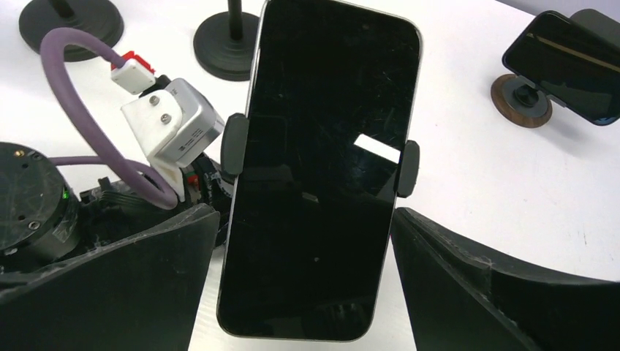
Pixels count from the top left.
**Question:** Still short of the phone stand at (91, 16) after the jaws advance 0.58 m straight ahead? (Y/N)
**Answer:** N

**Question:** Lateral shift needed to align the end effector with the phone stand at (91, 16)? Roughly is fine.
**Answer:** 0.27 m left

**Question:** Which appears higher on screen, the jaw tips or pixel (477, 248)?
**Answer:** the jaw tips

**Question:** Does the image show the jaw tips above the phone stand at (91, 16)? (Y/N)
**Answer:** N

